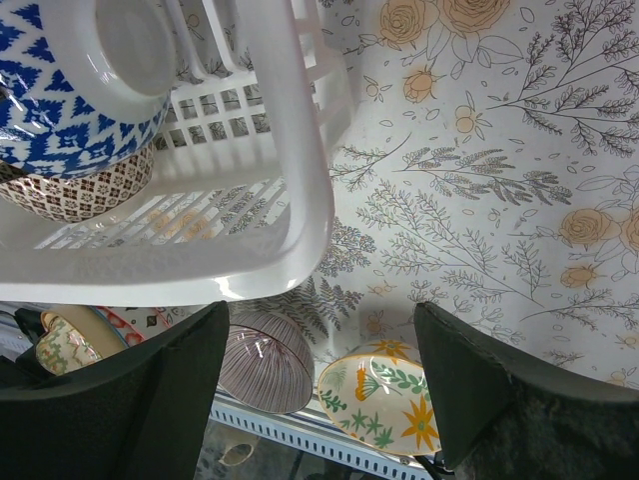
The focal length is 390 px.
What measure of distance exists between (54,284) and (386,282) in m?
0.239

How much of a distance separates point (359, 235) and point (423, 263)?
0.056m

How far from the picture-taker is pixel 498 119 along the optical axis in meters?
0.242

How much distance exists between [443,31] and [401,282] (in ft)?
0.611

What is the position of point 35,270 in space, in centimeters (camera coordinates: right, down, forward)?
(-19.2, 1.7, 25.9)

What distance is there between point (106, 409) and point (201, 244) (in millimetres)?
153

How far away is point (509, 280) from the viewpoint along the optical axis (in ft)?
0.965

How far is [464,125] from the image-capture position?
0.823 feet

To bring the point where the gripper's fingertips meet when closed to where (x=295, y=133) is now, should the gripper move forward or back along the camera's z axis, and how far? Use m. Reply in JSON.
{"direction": "back", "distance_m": 0.018}

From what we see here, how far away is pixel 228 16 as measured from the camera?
0.262 m

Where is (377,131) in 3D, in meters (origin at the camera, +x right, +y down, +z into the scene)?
(0.038, -0.079, 0.271)

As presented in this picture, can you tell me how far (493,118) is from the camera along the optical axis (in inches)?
9.56

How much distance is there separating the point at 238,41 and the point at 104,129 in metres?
0.132

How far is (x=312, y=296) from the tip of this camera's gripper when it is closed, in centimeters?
22.3

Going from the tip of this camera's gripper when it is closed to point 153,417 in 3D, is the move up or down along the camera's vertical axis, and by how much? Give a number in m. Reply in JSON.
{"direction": "down", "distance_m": 0.018}

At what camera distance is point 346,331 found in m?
0.377

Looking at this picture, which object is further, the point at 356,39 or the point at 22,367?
the point at 22,367

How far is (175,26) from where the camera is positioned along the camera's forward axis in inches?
10.78

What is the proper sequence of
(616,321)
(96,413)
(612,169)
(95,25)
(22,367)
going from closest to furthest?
(96,413), (95,25), (612,169), (616,321), (22,367)

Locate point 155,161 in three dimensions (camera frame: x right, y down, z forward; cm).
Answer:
(-14.6, -7.3, 33.9)

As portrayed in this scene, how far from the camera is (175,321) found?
0.381 metres

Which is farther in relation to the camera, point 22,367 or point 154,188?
point 22,367

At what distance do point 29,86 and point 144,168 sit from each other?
12.2 centimetres

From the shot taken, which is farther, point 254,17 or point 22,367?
point 22,367

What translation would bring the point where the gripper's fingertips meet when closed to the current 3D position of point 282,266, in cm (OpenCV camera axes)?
(-1.6, -1.0, 1.6)

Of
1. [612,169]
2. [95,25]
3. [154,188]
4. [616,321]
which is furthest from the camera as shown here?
[154,188]

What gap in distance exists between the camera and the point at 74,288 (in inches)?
9.02
